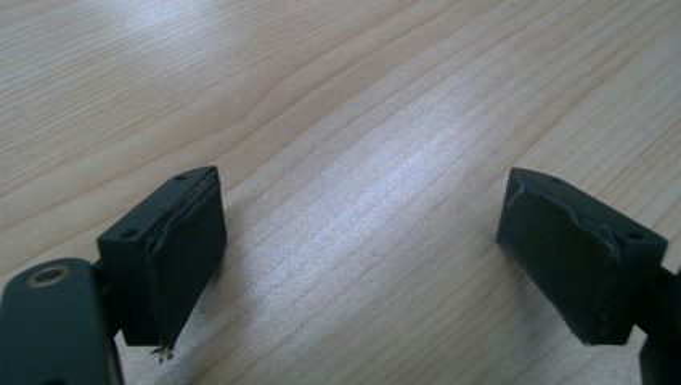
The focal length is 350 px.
So how far away from us is the spot at (339, 16) in this picture?
A. 8 centimetres
B. 14 centimetres
B

I want to know how far the spot at (89, 66) is from the camera.
A. 13 centimetres
B. 25 centimetres
A

Camera-to-spot at (153, 178) range?
A. 5 centimetres
B. 7 centimetres
C. 11 centimetres
D. 3 centimetres
C

Which sits further from the lens, the spot at (288, 79) or the spot at (74, 271)?
A. the spot at (288, 79)
B. the spot at (74, 271)
A

The spot at (540, 310) — depth?
A. 2 centimetres
B. 10 centimetres
C. 3 centimetres
D. 6 centimetres
B

Depth estimate for the spot at (171, 60), please.
A. 13 centimetres
B. 27 centimetres
C. 120 centimetres
D. 57 centimetres
A

